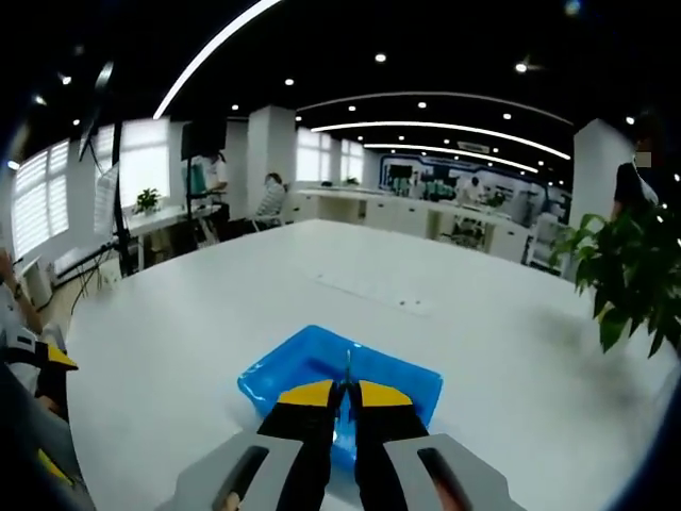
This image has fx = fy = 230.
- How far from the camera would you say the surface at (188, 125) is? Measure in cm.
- approx. 126.0 cm
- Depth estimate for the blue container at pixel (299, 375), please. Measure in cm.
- approx. 25.1 cm
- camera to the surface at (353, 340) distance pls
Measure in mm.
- approx. 325 mm
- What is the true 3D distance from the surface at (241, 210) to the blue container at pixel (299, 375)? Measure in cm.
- approx. 471.3 cm
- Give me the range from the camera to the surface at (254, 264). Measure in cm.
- approx. 56.7 cm
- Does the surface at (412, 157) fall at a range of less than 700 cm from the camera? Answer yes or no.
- yes
